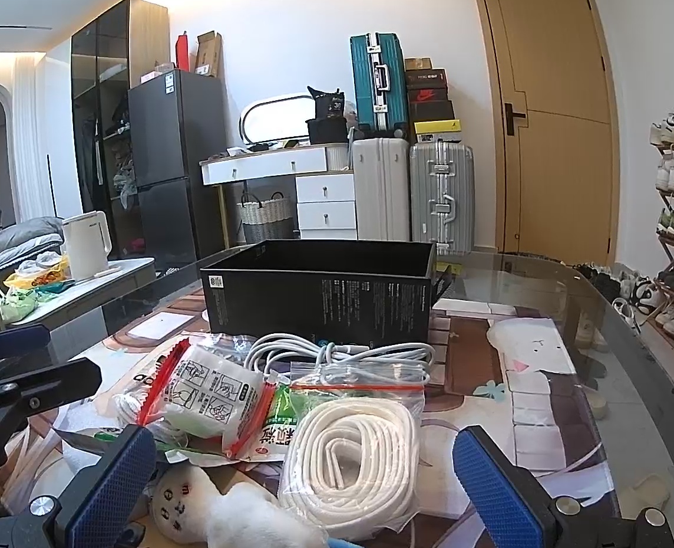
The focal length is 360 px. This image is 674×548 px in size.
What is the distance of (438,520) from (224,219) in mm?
2544

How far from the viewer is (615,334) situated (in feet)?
0.995

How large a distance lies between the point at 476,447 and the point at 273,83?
273.0 cm

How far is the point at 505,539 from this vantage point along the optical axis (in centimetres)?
6.1

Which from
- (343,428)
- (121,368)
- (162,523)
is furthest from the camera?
(121,368)

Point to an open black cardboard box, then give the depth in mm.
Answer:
[316,298], 249 mm

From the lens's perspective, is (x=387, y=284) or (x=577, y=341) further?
(x=577, y=341)

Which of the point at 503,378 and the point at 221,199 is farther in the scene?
the point at 221,199

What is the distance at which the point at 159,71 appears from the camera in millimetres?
2123

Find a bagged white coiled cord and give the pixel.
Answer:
(352, 463)

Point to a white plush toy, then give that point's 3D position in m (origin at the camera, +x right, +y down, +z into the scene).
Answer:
(252, 534), at (-0.025, 0.080, 0.089)

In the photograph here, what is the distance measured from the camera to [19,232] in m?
1.530

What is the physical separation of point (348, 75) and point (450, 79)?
67.7cm

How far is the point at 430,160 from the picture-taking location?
1.812 metres

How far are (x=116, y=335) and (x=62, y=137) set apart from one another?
334.5cm

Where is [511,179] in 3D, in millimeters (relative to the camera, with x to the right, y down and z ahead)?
(1153, -660, 2154)

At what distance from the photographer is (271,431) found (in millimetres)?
182

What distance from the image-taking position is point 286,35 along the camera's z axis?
2.208 m

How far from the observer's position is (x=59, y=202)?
2.642 metres

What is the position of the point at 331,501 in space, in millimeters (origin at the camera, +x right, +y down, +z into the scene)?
(-1, 89, 123)
